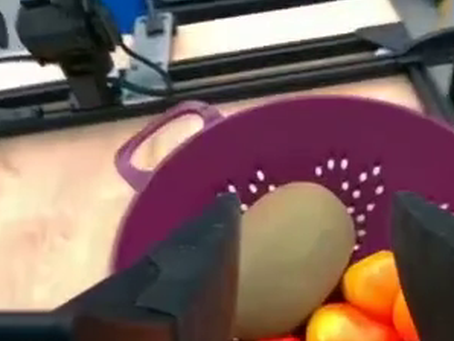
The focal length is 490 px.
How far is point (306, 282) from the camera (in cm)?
19.0
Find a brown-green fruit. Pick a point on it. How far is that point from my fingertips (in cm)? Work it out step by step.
Where the fingertips would meet: pixel (313, 208), depth: about 10.9 cm
Brown-green fruit: pixel (287, 250), depth: about 19.4 cm
Ahead = object depth - fingertip depth = 19.4 - 10.9 = 8.5 cm
Right of the fingertips: about -0.2 cm
Down from the fingertips: about 3.1 cm
Total distance = sqrt(ahead^2 + right^2 + down^2) = sqrt(8.5^2 + (-0.2)^2 + 3.1^2) = 9.0 cm
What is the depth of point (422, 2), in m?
2.23
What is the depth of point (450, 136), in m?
0.20
